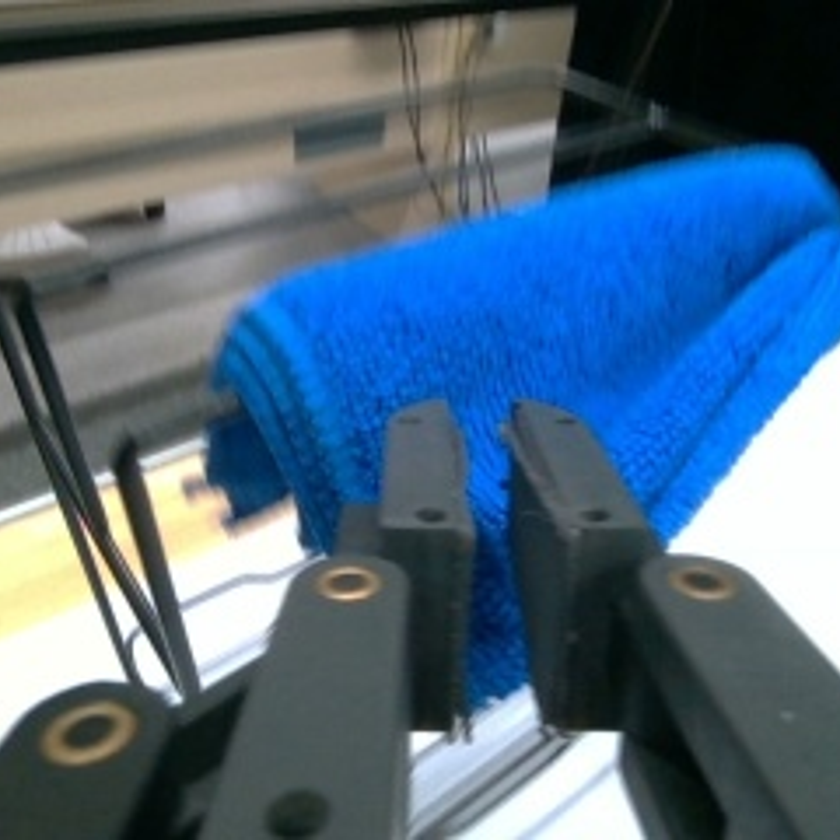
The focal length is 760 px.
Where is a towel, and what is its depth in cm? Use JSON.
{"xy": [572, 330], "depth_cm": 15.0}
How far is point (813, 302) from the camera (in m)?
0.157
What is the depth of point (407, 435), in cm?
9.7
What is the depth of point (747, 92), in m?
1.483
